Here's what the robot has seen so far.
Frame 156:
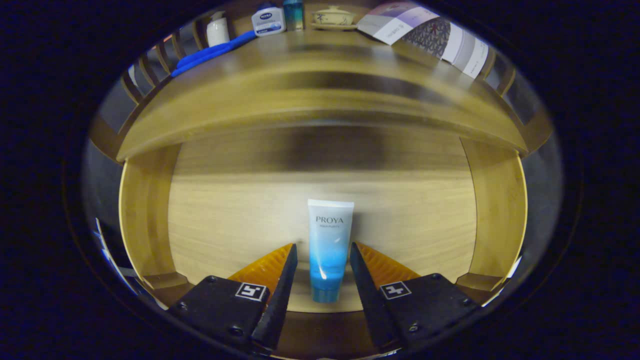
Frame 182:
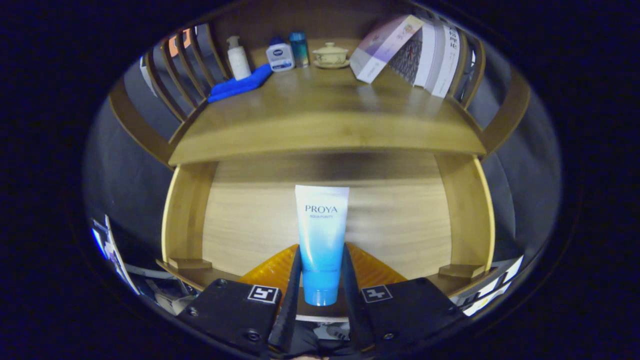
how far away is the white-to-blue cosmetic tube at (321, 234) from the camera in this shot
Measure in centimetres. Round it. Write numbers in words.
Twelve centimetres
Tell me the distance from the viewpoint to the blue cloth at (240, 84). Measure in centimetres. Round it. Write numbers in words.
Twenty-five centimetres
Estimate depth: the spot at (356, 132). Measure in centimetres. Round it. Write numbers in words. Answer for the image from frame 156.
Eighteen centimetres
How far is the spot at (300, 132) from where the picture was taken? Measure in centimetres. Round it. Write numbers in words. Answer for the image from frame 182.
Nineteen centimetres
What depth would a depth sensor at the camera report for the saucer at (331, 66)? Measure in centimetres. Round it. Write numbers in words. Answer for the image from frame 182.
Twenty-seven centimetres
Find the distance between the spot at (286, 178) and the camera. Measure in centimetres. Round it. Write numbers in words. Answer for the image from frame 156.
Sixteen centimetres
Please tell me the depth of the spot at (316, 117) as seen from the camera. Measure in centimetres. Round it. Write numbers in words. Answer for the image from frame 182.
Twenty centimetres
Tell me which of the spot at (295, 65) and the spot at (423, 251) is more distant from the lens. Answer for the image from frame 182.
The spot at (295, 65)
